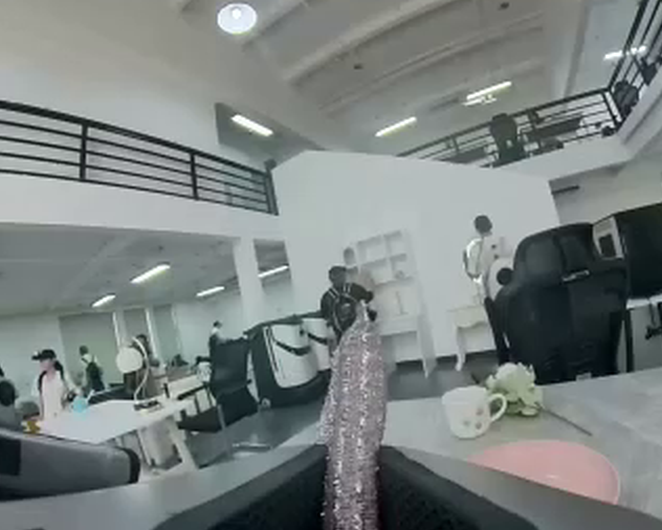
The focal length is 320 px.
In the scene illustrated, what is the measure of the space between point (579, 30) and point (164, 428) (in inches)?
280.94

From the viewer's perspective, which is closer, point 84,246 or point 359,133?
point 84,246

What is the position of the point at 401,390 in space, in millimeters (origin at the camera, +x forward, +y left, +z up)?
(3276, -767, -1382)

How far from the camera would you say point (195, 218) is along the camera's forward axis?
3.927 meters

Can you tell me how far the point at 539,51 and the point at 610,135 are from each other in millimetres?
1967

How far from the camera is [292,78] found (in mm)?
5265

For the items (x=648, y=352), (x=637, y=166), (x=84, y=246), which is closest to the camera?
(x=648, y=352)

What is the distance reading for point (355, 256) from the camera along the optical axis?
14.727 ft

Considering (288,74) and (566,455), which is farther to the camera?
(288,74)

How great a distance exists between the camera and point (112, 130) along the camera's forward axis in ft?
10.266

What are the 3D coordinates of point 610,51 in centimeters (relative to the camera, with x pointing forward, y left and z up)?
(324.3, -399.7, 327.1)

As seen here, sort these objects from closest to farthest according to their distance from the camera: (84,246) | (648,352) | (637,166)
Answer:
(648,352), (84,246), (637,166)

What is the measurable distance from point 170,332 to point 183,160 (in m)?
3.065

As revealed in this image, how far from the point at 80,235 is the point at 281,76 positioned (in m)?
4.177

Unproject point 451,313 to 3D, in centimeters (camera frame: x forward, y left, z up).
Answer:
(371.6, -148.3, -58.2)

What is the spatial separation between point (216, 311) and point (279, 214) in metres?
1.958

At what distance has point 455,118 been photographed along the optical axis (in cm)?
524.0

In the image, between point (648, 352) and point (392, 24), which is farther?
point (392, 24)

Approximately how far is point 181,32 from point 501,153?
17.420 ft

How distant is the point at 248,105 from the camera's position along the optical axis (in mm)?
4871

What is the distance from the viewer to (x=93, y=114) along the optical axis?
9.859ft

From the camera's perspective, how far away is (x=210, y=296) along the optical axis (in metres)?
5.379

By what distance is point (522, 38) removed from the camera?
4.437 m
